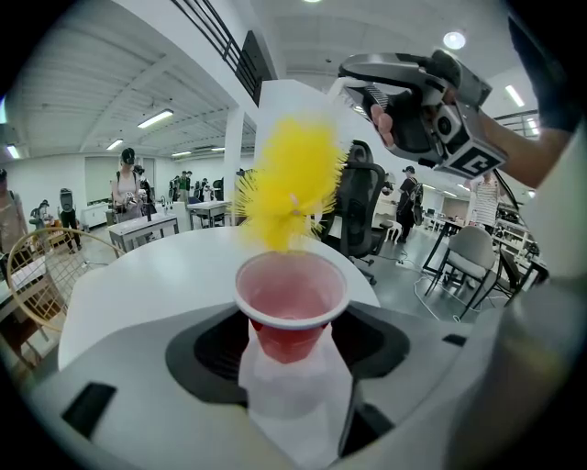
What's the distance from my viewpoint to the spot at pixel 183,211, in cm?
around 389.6 centimetres
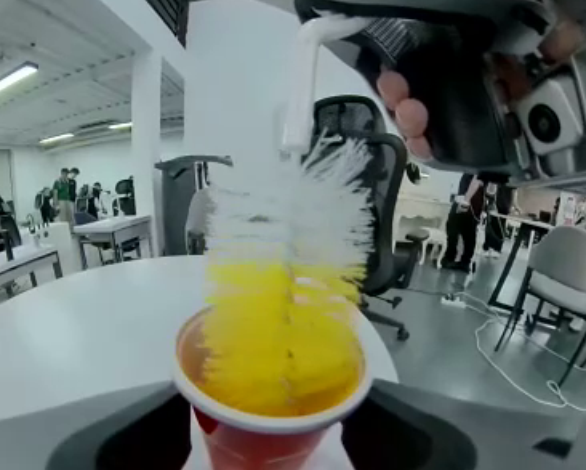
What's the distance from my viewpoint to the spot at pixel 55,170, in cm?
around 442.7 centimetres
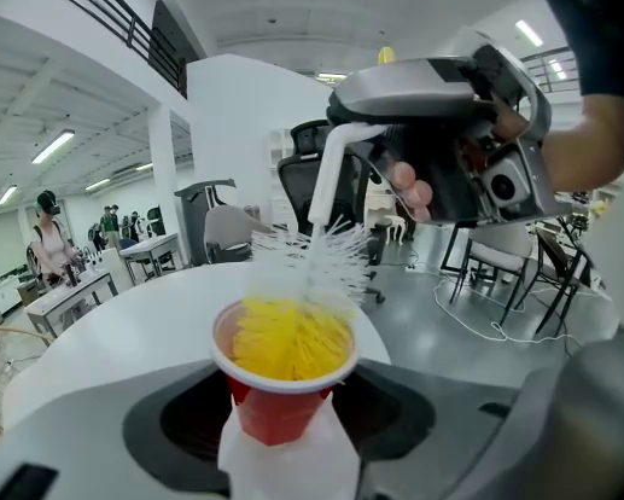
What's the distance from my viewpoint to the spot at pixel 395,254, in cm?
around 242.2 centimetres
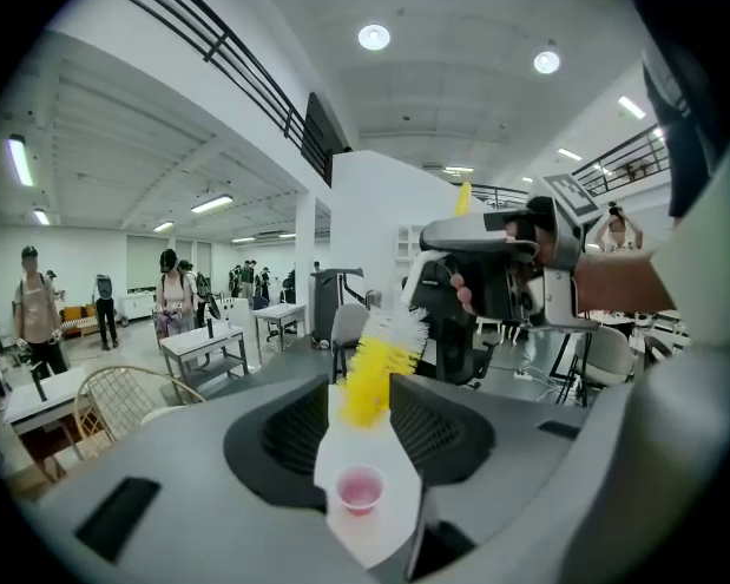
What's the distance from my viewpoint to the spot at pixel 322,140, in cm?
around 491.2 centimetres
